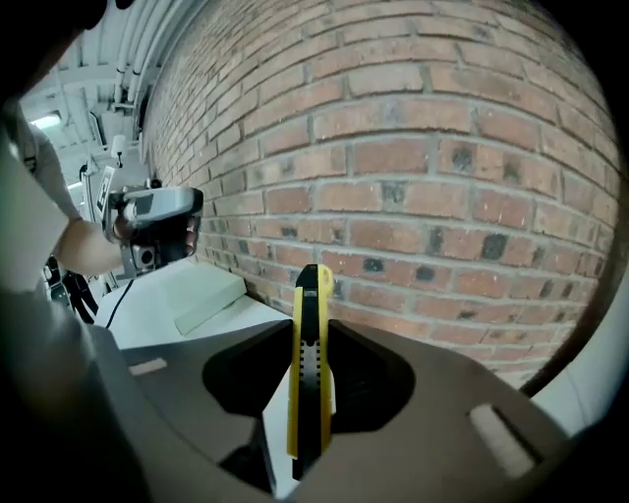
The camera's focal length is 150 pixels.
Operator: Going by depth from the camera, is the utility knife at <313, 364> the nearer one relative to the point at <430, 288>? Reply YES or NO.
Robot: YES
Operator: From the camera, how far is the point at <259, 312>?
Robot: 0.394 m
Operator: what depth is the point at <206, 334> at
Robot: 0.307 m
Operator: Tell me by how much the point at <240, 227> is farther from the camera than the point at <379, 244>.
Robot: 0.160 m
Operator: Give the 3D distance separating the point at <240, 227> and the utility knife at <313, 364>.
Robot: 0.389 m
Operator: Is the point at <317, 301> at a shallower depth than the point at <356, 271>? Reply YES or NO.
Robot: YES
